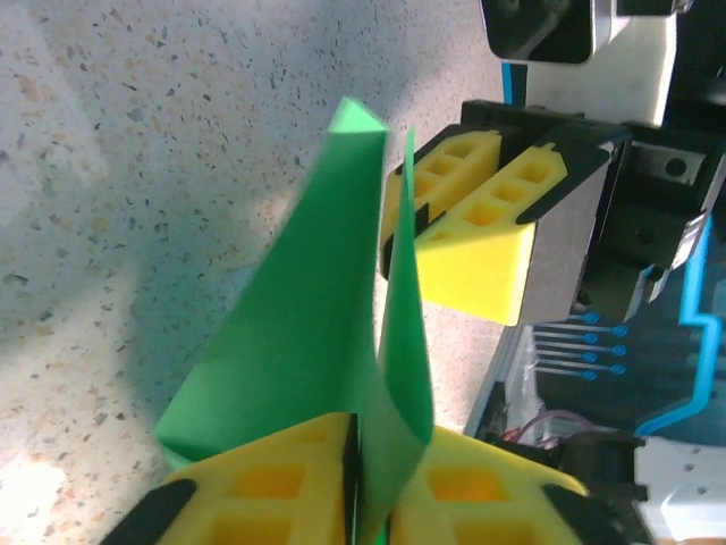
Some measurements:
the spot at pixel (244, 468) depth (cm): 6.8
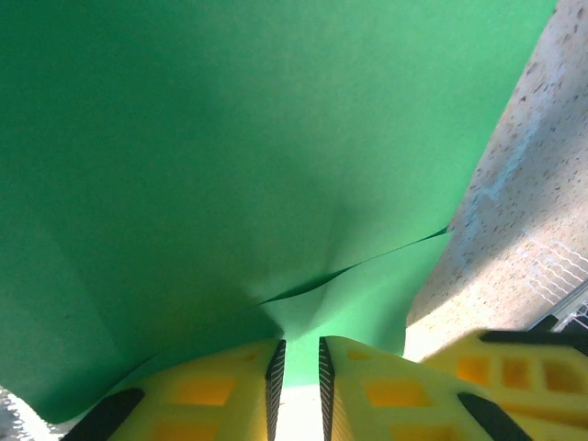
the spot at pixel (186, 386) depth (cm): 6.6
